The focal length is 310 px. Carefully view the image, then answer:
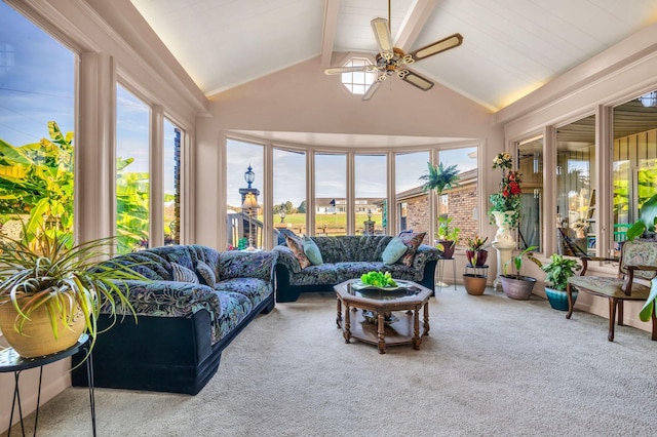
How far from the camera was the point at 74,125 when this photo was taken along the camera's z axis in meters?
2.29

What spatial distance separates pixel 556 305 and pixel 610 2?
3.17 m

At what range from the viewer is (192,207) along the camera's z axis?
4523 mm

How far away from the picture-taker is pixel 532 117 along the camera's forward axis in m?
4.62

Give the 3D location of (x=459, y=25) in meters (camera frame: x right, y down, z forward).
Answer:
(1.60, -2.37, 3.78)

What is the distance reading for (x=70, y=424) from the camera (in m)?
1.66

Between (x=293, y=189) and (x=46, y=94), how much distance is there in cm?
363

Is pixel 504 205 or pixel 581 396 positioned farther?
pixel 504 205

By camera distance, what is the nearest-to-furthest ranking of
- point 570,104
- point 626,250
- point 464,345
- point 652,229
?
1. point 652,229
2. point 464,345
3. point 626,250
4. point 570,104

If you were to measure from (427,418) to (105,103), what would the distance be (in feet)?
10.4

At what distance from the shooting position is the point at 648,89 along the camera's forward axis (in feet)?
10.3

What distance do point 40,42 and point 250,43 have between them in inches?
89.8

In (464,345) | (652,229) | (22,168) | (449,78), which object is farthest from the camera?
(449,78)

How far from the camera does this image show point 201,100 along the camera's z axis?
14.1 ft

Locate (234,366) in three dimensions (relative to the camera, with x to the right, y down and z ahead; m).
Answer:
(-0.70, 1.11, 2.29)

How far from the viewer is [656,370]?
223 cm

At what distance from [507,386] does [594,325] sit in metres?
1.98

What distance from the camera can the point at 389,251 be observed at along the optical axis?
441cm

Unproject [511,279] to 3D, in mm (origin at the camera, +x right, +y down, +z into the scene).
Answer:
(2545, 848, 4277)

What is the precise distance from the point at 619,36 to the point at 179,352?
16.0 feet

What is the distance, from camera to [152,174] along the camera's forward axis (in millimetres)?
3334

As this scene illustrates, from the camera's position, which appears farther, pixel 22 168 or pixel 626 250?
pixel 626 250

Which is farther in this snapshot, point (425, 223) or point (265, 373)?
point (425, 223)
